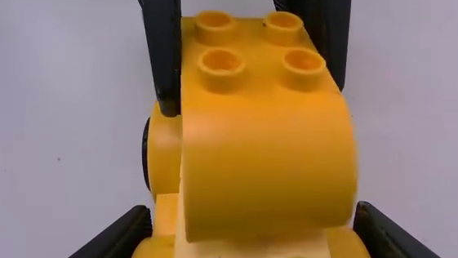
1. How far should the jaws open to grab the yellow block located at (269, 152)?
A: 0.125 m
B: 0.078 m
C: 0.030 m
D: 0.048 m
C: 0.030 m
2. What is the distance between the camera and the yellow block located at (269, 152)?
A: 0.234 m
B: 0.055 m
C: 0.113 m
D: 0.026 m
B: 0.055 m
